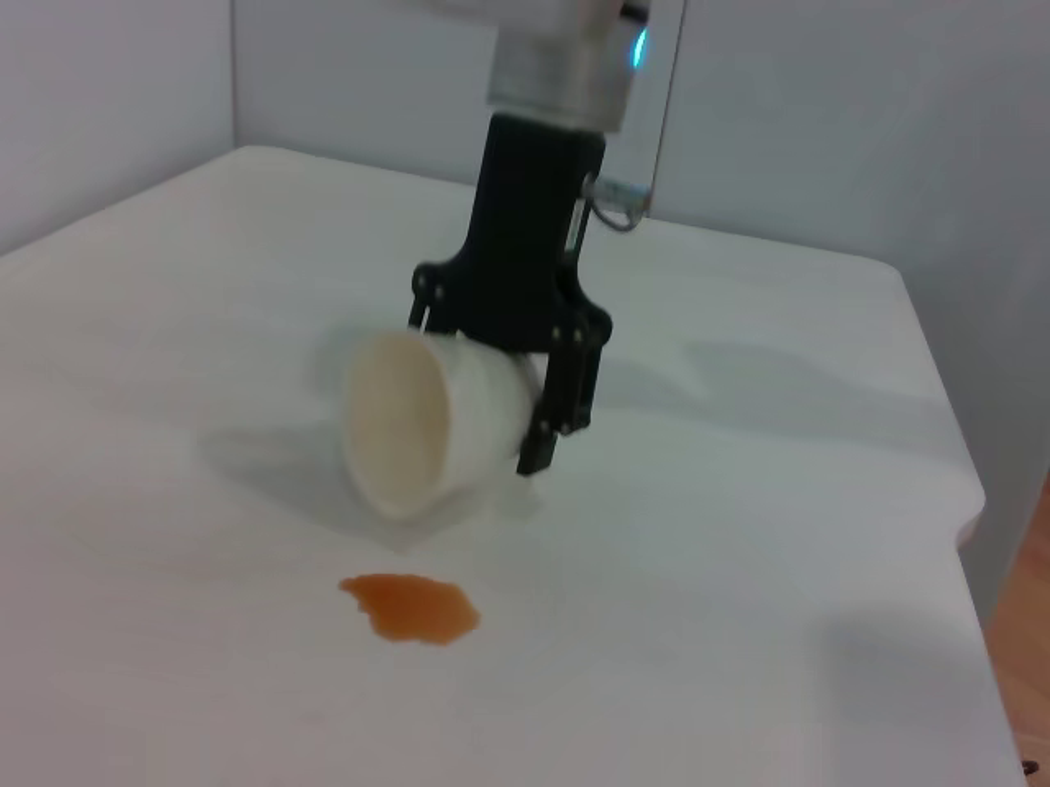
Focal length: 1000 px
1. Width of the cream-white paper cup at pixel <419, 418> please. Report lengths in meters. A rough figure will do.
about 0.08m
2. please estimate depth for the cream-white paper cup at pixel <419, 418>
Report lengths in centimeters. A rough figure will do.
about 42cm
